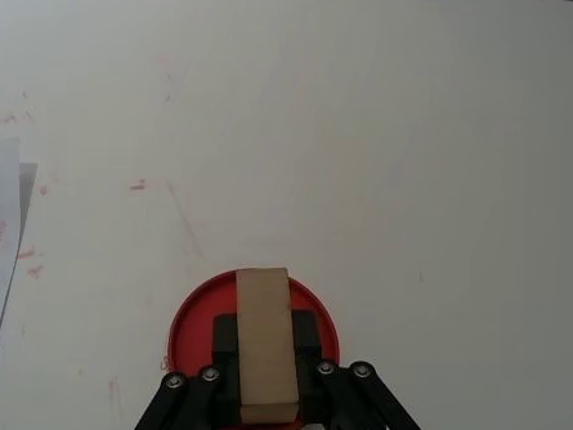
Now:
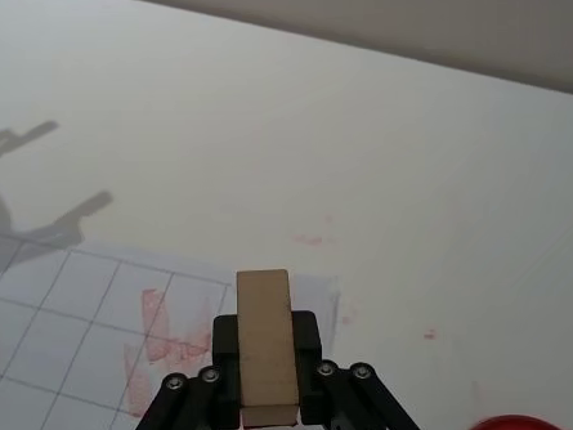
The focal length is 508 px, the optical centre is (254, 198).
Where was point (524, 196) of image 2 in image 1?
[233, 49]
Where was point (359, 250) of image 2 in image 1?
[60, 120]
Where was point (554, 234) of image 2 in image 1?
[262, 79]
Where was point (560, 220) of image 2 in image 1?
[267, 66]
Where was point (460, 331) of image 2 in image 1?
[170, 177]
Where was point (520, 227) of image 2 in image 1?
[230, 76]
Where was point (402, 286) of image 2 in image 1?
[108, 147]
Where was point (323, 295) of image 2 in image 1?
[18, 170]
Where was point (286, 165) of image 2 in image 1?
out of view
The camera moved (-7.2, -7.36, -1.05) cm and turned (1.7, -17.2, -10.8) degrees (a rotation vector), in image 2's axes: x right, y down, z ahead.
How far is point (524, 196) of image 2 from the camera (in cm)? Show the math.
Same point in image 1: (233, 49)
Lens distortion: small
Corrected for the turn = (233, 49) rotated by (-1.7, 17.2, 10.8) degrees = (416, 73)
Shift in y = 73 - 196 = -123 px
Pixels from centre = 73 - 198 = -125 px
Depth = (focal length * move down - pixels from centre * move ahead) / shift = (508 * (-7.36) - (-125) * (-1.05)) / (-123) = (-3738.88 - 131.25) / (-123) = -3870.13 / (-123) = 31.5 cm
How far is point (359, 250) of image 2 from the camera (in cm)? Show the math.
Same point in image 1: (60, 120)
Lens distortion: small
Corrected for the turn = (60, 120) rotated by (-1.7, 17.2, 10.8) degrees = (236, 121)
Shift in y = 121 - 250 = -129 px
Pixels from centre = 121 - 198 = -77 px
Depth = (focal length * move down - pixels from centre * move ahead) / shift = (508 * (-7.36) - (-77) * (-1.05)) / (-129) = (-3738.88 - 80.85) / (-129) = -3819.73 / (-129) = 29.6 cm
